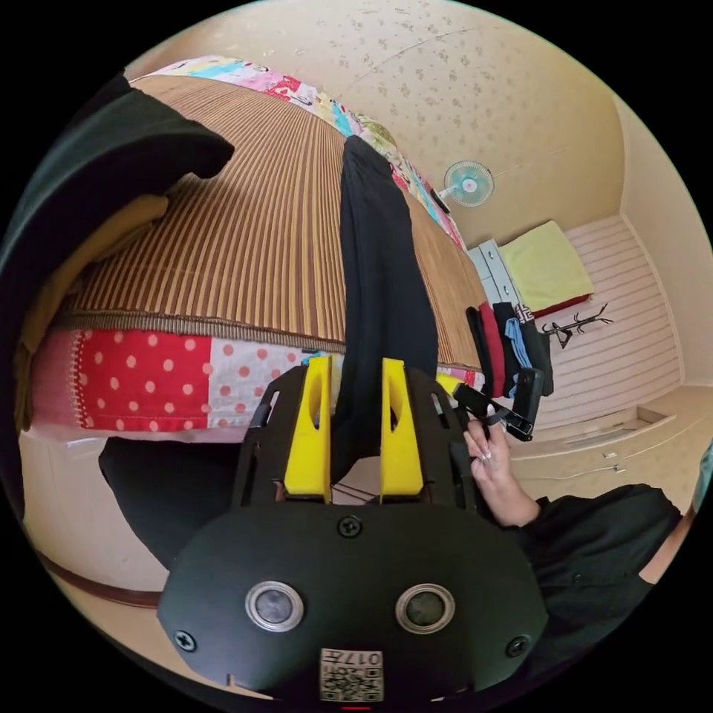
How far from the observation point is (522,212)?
1.39 metres

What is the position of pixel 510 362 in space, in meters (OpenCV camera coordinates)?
(0.612, -0.011, 0.726)

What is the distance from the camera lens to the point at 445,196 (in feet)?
3.94

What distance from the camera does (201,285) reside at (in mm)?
145

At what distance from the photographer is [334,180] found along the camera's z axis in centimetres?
34.9

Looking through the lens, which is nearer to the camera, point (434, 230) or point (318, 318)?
point (318, 318)

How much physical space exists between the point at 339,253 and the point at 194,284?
21.5 cm

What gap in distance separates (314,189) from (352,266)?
183mm

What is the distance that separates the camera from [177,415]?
131 millimetres

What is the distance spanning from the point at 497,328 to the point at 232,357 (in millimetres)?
907

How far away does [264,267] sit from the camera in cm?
19.5

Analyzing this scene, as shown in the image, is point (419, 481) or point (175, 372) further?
point (175, 372)

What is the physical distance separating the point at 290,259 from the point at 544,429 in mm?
2844

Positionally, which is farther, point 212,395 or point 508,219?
point 508,219

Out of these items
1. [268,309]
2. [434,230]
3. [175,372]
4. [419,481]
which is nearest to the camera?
[419,481]

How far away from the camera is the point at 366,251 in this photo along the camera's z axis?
0.993ft

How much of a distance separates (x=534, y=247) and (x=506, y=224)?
39.0cm

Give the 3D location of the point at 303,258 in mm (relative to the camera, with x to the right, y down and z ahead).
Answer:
(-71, -134, 240)

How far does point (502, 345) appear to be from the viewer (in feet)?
2.45

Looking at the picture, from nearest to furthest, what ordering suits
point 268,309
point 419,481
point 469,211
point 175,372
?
point 419,481
point 175,372
point 268,309
point 469,211

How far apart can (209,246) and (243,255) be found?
0.04 metres

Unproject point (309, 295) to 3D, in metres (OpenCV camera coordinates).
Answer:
(-0.058, -0.080, 0.232)

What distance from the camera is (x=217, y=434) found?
175 millimetres
